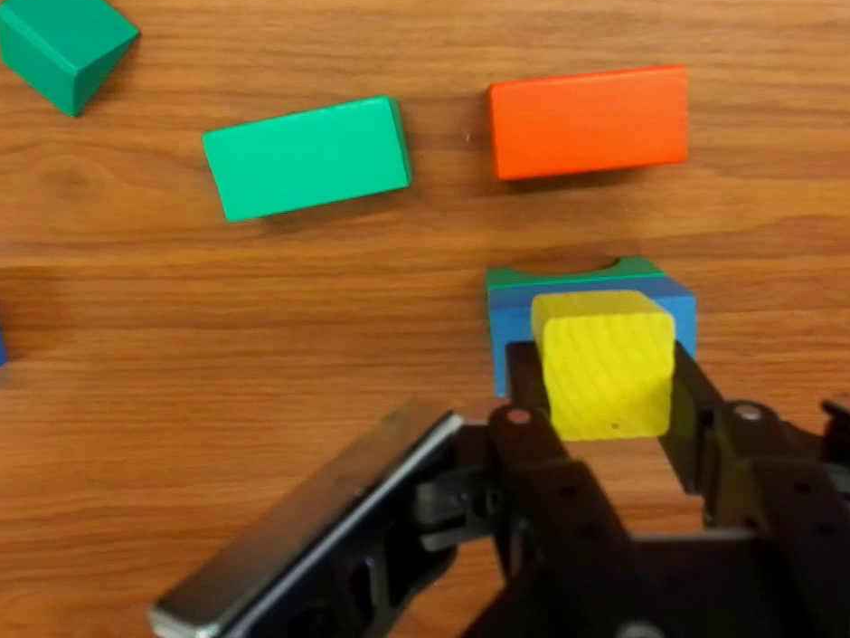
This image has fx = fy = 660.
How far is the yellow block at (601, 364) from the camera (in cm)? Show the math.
Physical span ~ 2.9 cm
Endpoints: (544, 368), (673, 361)
Span in pixels = sqrt((673 - 544)**2 + (368 - 361)**2) = 129 px
Distance = focal length * physical span / span in pixels = 660 * 2.9 / 129 = 14.8 cm
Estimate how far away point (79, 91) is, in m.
0.219
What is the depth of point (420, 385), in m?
0.262
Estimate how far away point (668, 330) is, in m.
0.150
